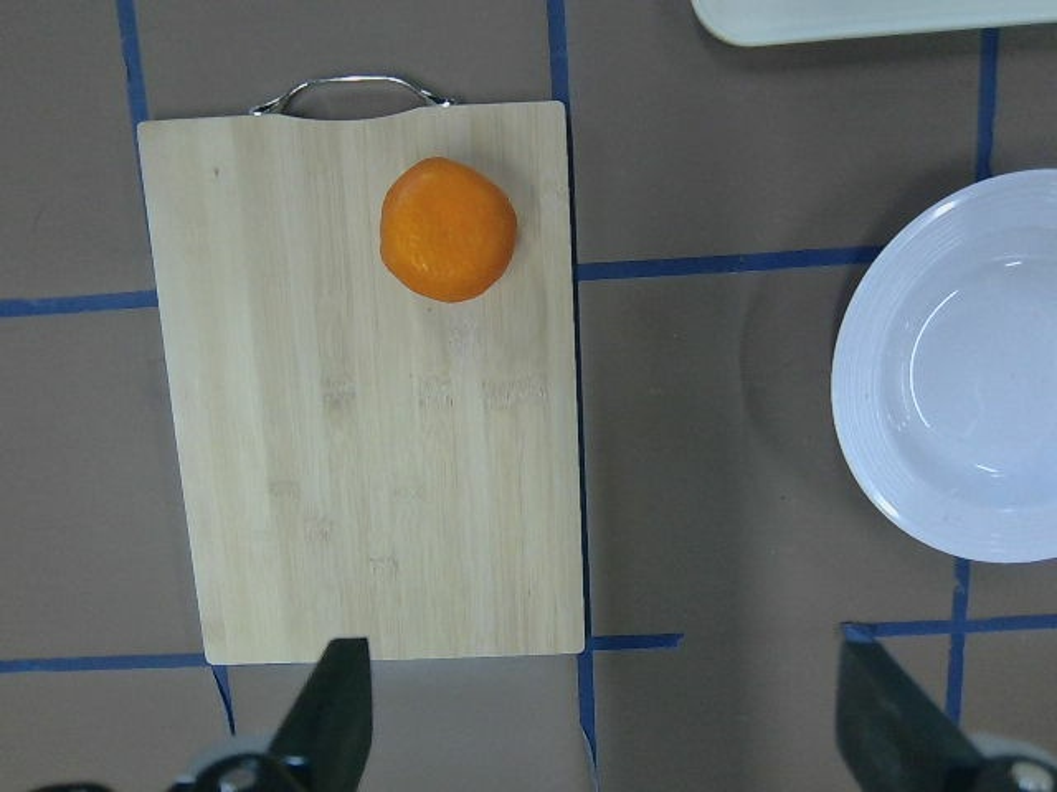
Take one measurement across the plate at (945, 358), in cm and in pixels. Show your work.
Real span ≈ 20.1 cm
Edge pixels: (943, 200), (943, 550)
Span in the image = 550 − 200 = 350 px
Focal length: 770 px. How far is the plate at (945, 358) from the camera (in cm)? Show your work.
Distance from the camera = focal length × real span ÷ span in the image = 770 × 20.1 ÷ 350 = 44.2 cm
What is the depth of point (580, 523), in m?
0.471
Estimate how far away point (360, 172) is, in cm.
43.3
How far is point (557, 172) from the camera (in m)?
0.431
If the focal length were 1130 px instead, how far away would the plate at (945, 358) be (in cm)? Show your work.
Distance from the camera = focal length × real span ÷ span in the image = 1130 × 20.1 ÷ 350 = 64.9 cm
